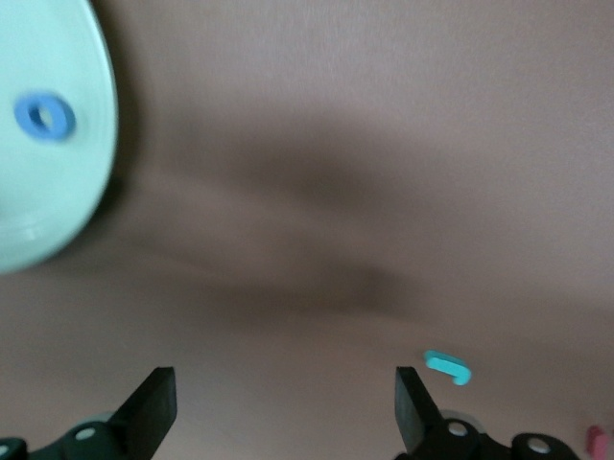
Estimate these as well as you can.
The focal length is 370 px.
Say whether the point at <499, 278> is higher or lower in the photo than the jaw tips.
Higher.

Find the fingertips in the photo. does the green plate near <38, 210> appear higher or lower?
Higher.

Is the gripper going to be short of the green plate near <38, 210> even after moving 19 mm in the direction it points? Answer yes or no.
Yes.

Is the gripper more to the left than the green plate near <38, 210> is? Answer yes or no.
No.

